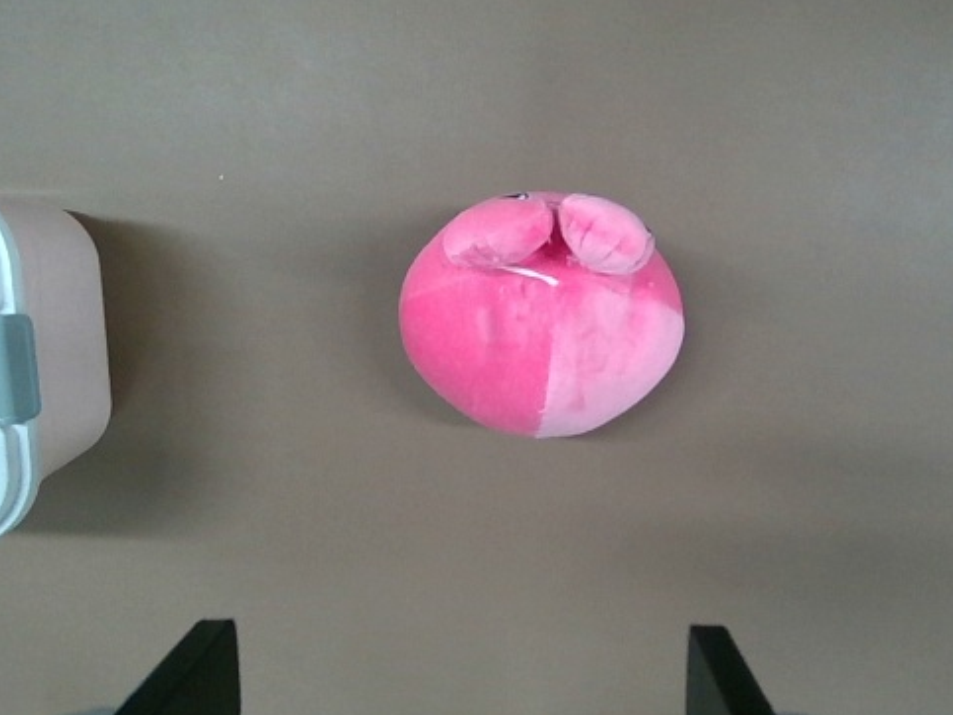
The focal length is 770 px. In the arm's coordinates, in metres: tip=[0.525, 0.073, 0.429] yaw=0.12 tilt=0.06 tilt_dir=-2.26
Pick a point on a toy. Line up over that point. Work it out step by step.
Toy: at (543, 334)
Going straight down, the gripper lands at: (521, 386)
Offset right in the picture ≈ 0.014 m
Offset up in the picture ≈ 0.033 m
Picture right, in the arm's axes = (cos(yaw), sin(yaw)) = (cos(0.12), sin(0.12)) = (0.993, 0.120)
Picture up, in the arm's axes = (-sin(yaw), cos(yaw)) = (-0.120, 0.993)
Move = offset right · picture right + offset up · picture up = 0.014 · (0.993, 0.120) + 0.033 · (-0.120, 0.993) = (0.010, 0.034) m
New position = tip + move = (0.525, 0.073) + (0.010, 0.034) = (0.535, 0.107) m
Length of the move = √(0.010² + 0.034²) = 0.035 m
Already lined up (within 0.02 m)? 0.035 ≥ 0.02, so no
